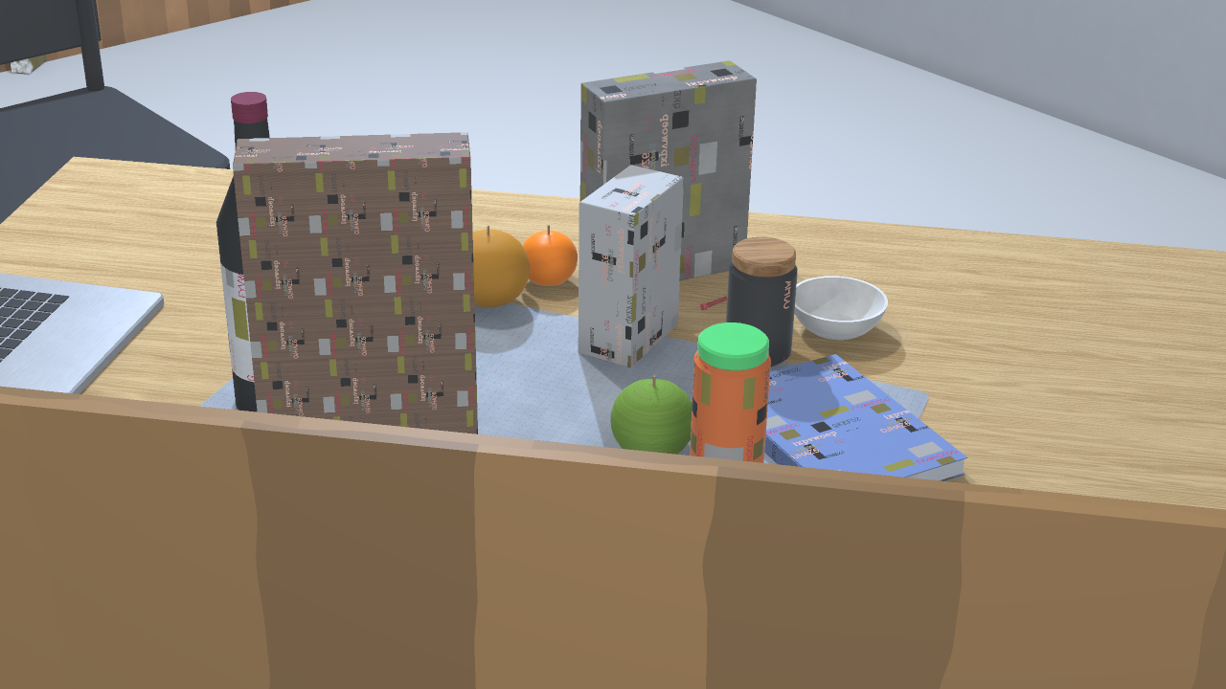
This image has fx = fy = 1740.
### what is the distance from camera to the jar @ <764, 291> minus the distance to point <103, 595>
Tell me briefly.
The jar @ <764, 291> is 45 centimeters farther back.

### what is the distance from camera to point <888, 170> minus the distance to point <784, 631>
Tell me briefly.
Point <888, 170> is 259 centimeters farther back.

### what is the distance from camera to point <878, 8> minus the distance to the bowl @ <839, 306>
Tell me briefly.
Point <878, 8> is 249 centimeters farther back.

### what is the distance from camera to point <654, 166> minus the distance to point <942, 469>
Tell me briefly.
Point <654, 166> is 25 centimeters farther back.

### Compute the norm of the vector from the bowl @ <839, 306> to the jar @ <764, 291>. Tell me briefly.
roughly 17 centimeters

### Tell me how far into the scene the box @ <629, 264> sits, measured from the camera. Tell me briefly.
Maybe 164 centimeters.

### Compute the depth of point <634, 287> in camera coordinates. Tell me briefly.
Its depth is about 165 centimeters.

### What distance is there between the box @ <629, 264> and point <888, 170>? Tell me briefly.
About 217 centimeters, straight-line.

